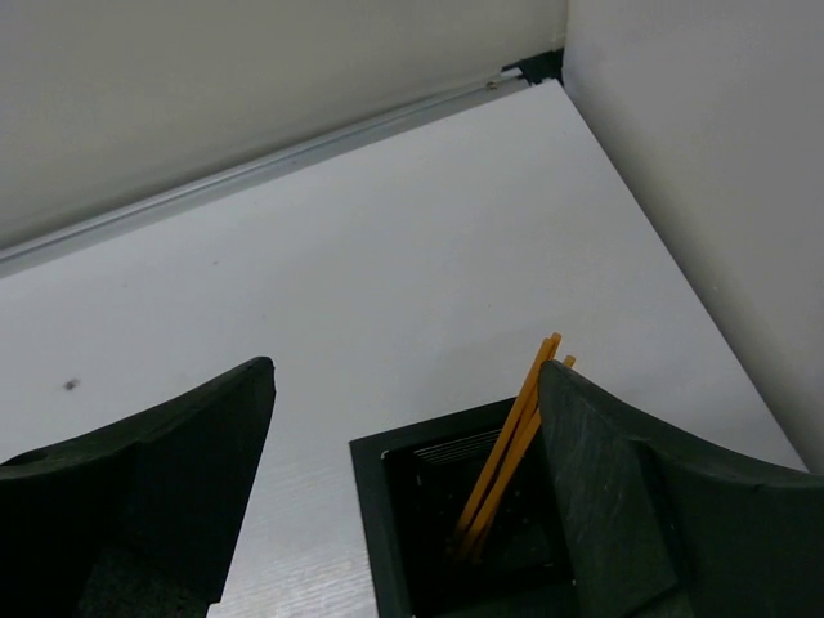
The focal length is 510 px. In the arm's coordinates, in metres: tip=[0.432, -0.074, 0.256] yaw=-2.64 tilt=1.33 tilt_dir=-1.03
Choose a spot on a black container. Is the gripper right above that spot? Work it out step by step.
Black container: at (404, 533)
Where the gripper would land: (450, 449)
Gap right in the picture ≈ -0.023 m
Gap up in the picture ≈ -0.040 m
Picture right, in the arm's axes = (cos(yaw), sin(yaw)) = (cos(-2.64), sin(-2.64)) = (-0.877, -0.481)
Picture up, in the arm's axes = (-sin(yaw), cos(yaw)) = (0.481, -0.877)
Move = gap right × picture right + gap up × picture up = -0.023 × (-0.877, -0.481) + (-0.040) × (0.481, -0.877) = (0.001, 0.046) m
Goal = tip + move = (0.432, -0.074) + (0.001, 0.046) = (0.433, -0.028) m
Length of the move = √(0.001² + 0.046²) = 0.046 m
Lined up (within 0.02 m)? 0.046 ≥ 0.02, so no
